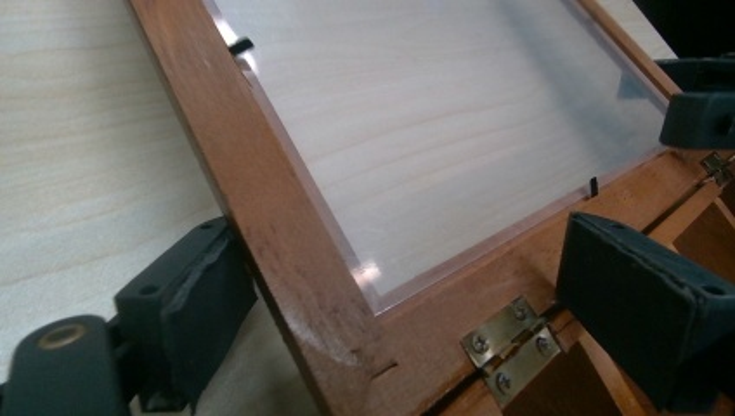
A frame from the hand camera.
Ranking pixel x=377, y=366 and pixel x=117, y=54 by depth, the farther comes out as pixel x=117, y=54.
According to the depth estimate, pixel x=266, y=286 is 6.9 cm from the camera.
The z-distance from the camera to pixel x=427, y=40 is 21.0 cm.
